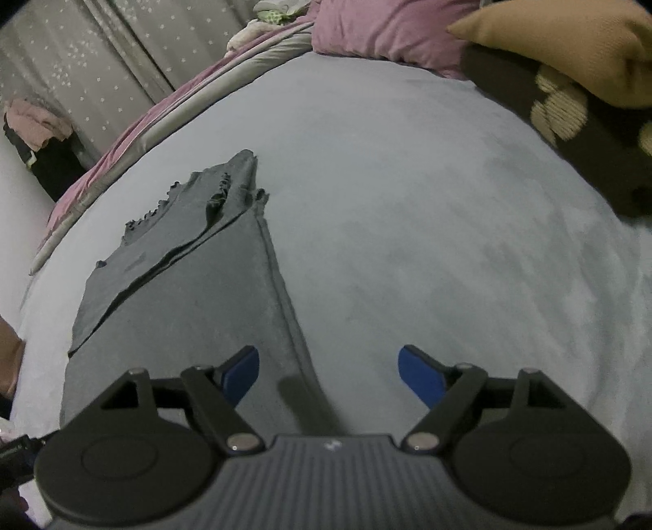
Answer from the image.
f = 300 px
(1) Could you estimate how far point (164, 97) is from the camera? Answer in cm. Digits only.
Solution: 173.5
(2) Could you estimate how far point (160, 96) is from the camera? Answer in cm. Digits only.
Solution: 171.9
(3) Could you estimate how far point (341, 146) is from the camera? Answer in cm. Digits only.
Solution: 31.0
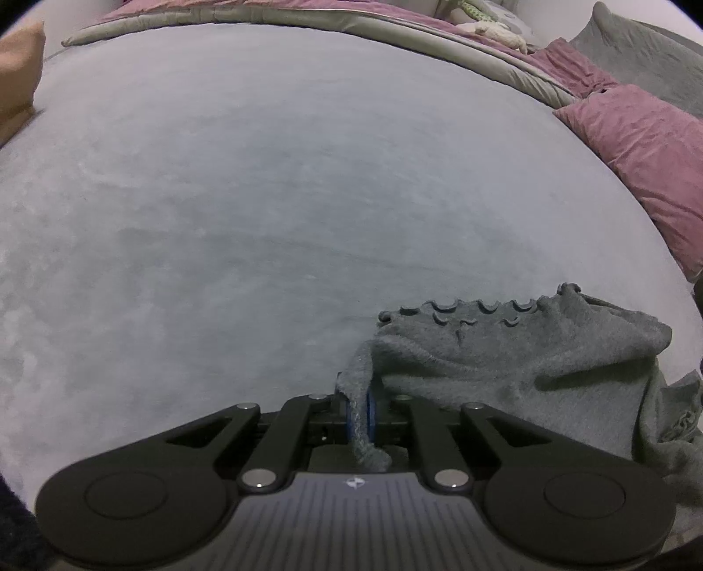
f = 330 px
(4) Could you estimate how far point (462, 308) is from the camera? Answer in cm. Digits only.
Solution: 17.8
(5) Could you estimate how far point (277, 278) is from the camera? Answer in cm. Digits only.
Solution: 19.6
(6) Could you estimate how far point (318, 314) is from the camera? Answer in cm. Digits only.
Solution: 18.9
